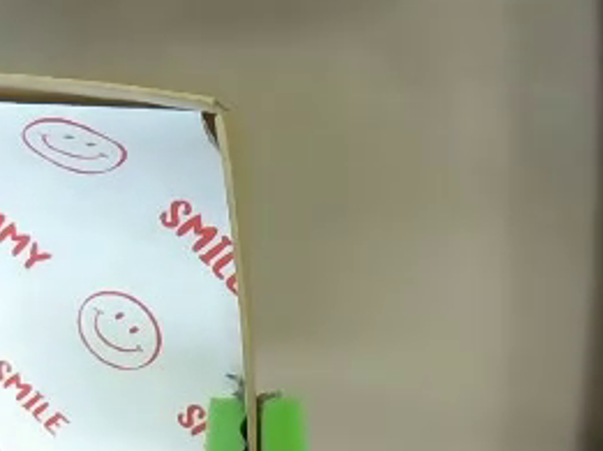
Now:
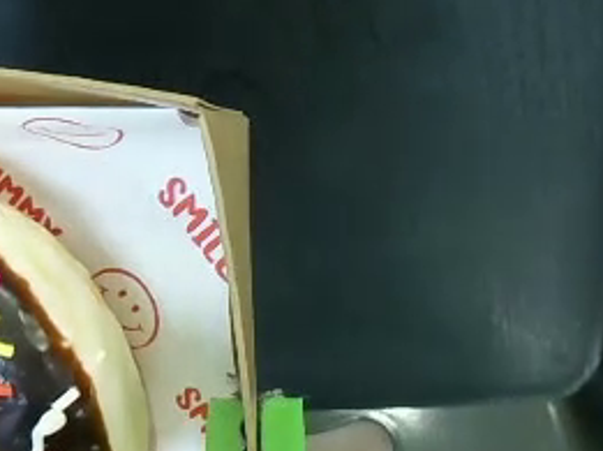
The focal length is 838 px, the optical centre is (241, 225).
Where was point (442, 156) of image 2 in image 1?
out of view
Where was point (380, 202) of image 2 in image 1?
out of view
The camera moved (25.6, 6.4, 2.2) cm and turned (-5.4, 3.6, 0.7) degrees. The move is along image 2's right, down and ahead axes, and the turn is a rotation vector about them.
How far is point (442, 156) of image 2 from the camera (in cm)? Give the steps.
Match in image 1: out of view, so can't triangulate
Depth ≈ 27.6 cm
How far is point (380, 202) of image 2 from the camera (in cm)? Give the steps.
Match in image 1: out of view, so can't triangulate
Depth ≈ 28.5 cm
